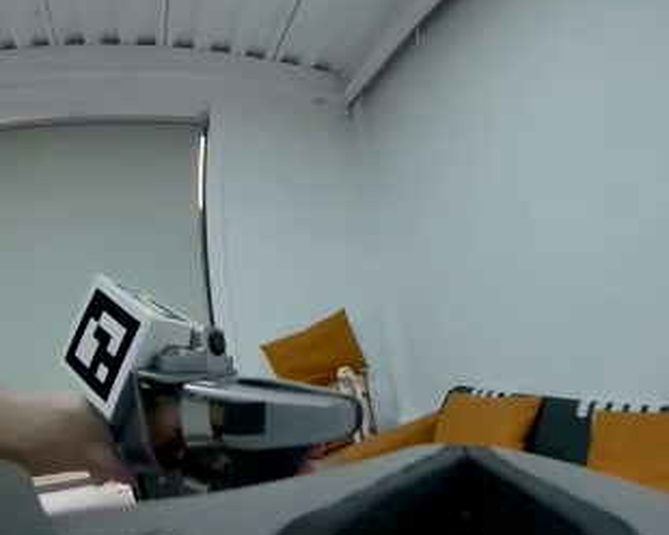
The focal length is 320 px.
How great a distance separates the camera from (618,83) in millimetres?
711

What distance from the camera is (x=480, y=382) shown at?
4.470 ft

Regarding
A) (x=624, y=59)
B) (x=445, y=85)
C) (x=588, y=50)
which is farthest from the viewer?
(x=445, y=85)

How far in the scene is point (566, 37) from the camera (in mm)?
875

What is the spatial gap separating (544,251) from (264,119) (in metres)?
1.90

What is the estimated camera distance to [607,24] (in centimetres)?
71.3

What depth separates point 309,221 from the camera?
2110 millimetres

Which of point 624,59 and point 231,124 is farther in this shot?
point 231,124

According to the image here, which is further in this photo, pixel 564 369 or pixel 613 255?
pixel 564 369

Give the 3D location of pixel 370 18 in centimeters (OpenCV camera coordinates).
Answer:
(10.2, -151.1, 175.4)

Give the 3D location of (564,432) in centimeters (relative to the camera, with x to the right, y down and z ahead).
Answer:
(77.4, 60.9, 86.4)

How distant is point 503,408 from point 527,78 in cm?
136.7

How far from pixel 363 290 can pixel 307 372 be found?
24.84 inches

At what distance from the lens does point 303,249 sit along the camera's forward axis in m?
2.07

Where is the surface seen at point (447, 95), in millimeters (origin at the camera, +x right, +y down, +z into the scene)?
(524, -903, 1508)

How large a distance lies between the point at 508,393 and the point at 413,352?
70.6 centimetres

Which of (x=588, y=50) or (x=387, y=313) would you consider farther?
(x=387, y=313)

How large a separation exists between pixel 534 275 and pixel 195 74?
2220mm

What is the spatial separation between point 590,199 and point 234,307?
1.82 m

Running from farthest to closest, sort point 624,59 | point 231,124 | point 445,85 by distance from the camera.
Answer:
point 231,124 → point 445,85 → point 624,59

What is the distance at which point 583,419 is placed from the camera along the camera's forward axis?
0.82 m

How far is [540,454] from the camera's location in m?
0.93

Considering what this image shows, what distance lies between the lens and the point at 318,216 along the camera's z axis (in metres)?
2.13
